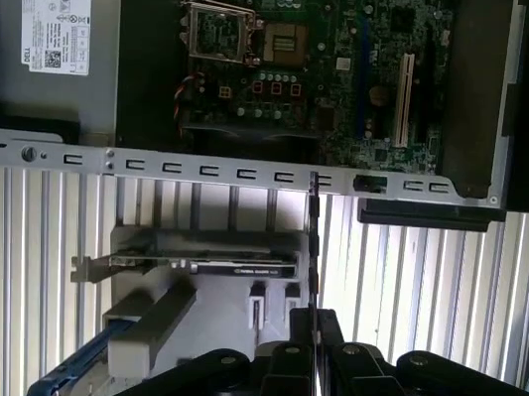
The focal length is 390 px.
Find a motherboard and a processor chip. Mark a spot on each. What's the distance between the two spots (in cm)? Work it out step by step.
Motherboard: at (330, 62), depth ≈ 37.6 cm
Processor chip: at (286, 39), depth ≈ 37.4 cm
Gap across the image ≈ 4.7 cm
Depth gap = 37.6 - 37.4 = 0.2 cm
Distance = sqrt(gap across the image^2 + depth gap^2) = sqrt(4.7^2 + 0.2^2) = 4.7 cm
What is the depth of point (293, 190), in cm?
23.1
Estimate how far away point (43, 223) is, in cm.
40.4
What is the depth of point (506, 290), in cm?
40.8
